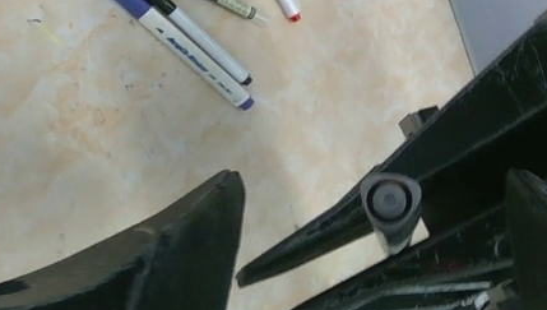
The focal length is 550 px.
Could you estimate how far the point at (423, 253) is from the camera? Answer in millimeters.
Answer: 156 millimetres
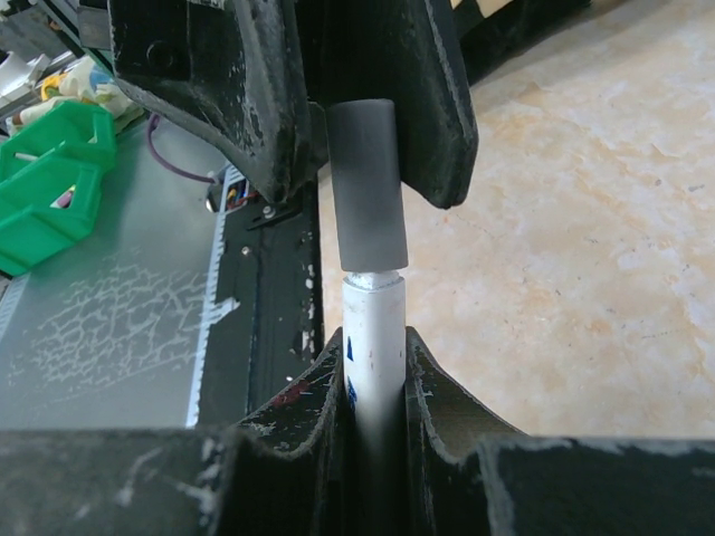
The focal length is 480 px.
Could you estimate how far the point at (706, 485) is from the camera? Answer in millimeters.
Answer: 31 millimetres
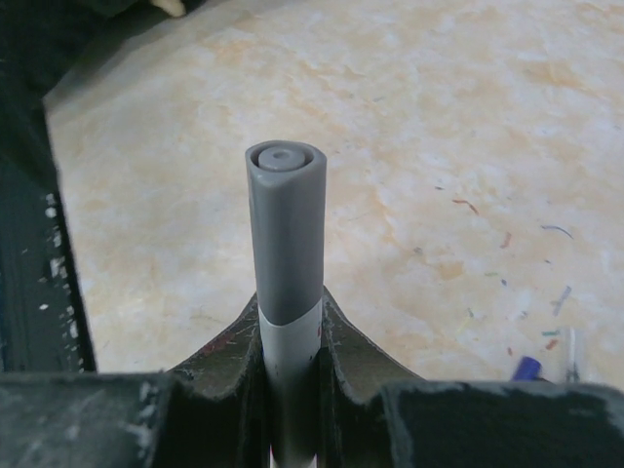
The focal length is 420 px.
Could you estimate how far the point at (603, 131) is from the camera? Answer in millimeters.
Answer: 342 millimetres
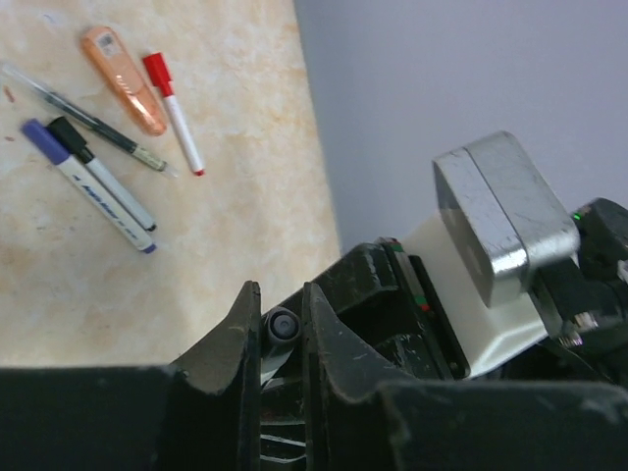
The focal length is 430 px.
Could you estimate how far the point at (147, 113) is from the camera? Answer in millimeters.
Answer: 320 millimetres
